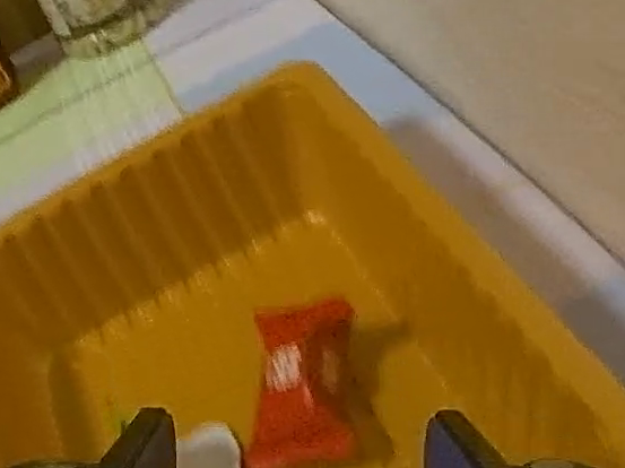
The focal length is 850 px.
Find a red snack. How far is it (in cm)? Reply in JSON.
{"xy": [304, 425], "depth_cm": 29.3}
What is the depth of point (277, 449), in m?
0.29
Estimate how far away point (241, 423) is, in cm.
33.2
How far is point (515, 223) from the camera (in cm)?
36.3
